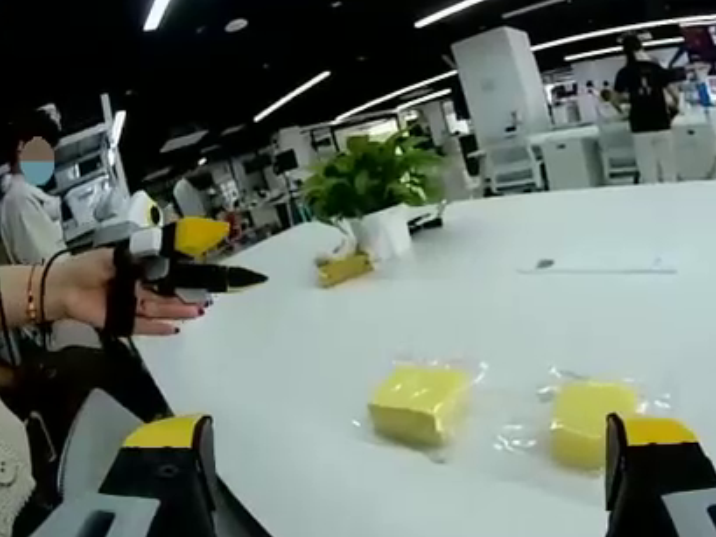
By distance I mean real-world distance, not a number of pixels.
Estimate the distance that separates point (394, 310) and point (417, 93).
539.5 cm.
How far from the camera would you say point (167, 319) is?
34.4 cm.
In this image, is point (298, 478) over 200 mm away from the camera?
Yes.
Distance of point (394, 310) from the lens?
65.8 cm.
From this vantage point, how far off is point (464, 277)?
68.8 cm.
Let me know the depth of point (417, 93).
520.8 cm.
